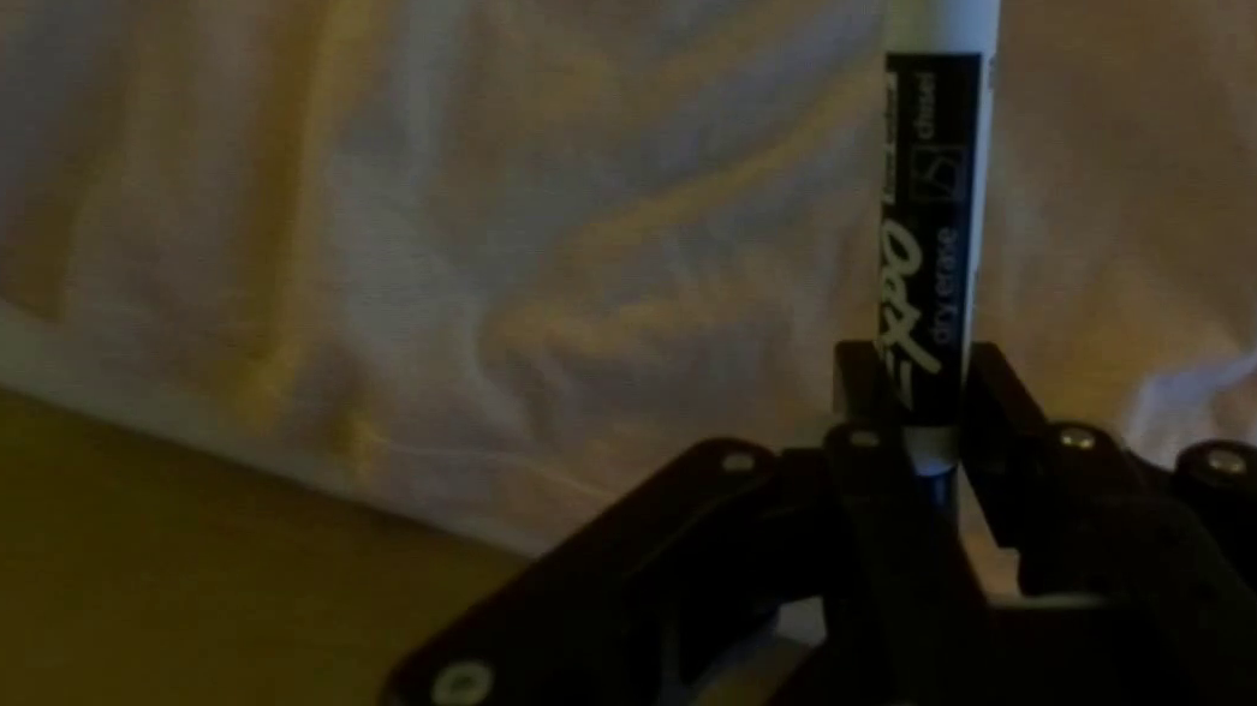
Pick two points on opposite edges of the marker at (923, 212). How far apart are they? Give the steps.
Physical size: about 1.6 cm
Opposite edges: (882, 209), (981, 217)
Apparent size = sqrt((981 - 882)^2 + (217 - 209)^2) = 99 px
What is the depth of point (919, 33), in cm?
13.4
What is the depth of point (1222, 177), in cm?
20.1
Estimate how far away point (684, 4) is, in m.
0.23
